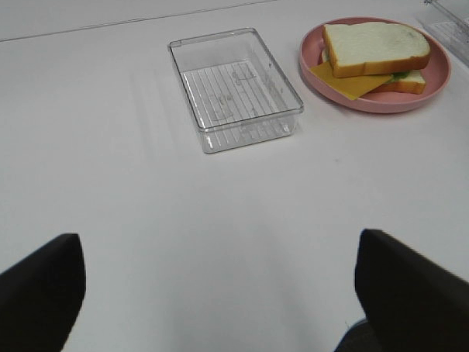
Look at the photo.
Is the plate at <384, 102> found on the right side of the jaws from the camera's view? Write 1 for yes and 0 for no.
1

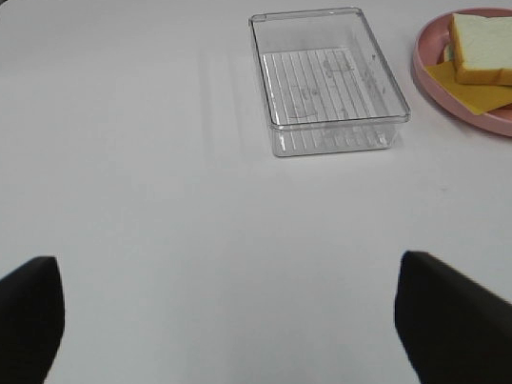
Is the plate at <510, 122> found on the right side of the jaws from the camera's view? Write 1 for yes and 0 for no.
1

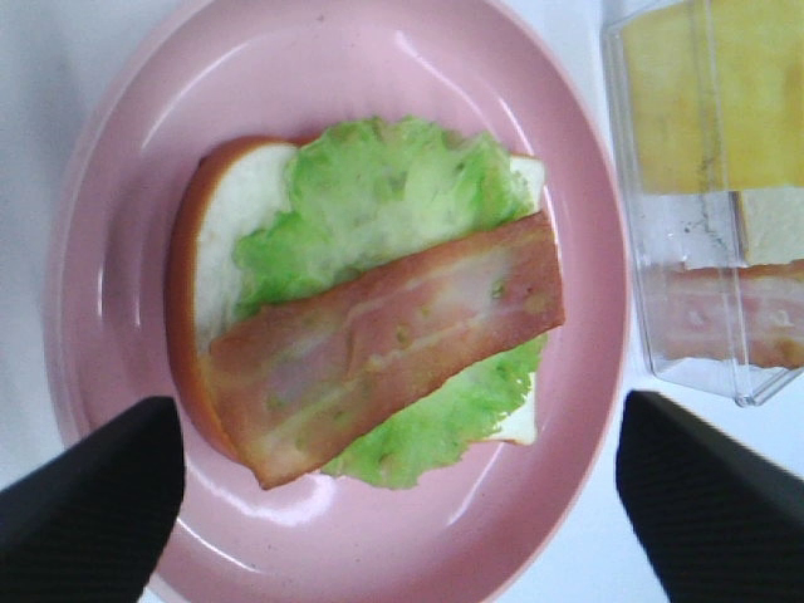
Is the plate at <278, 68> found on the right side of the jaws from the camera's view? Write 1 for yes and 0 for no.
0

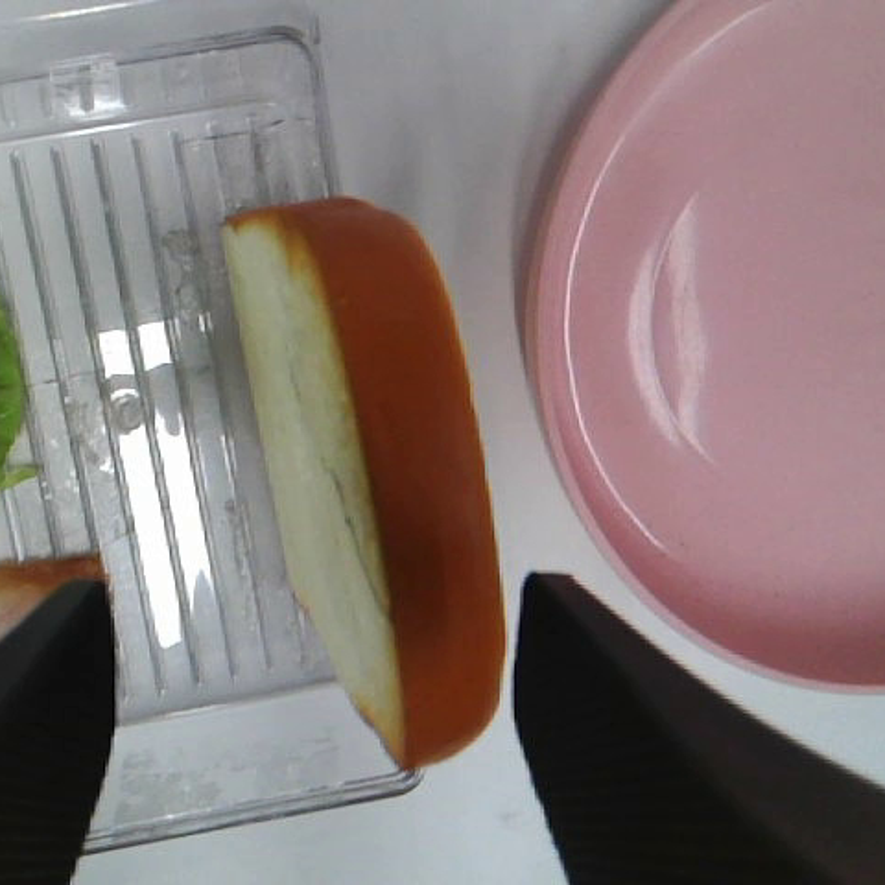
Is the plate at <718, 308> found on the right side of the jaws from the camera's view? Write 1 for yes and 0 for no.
1

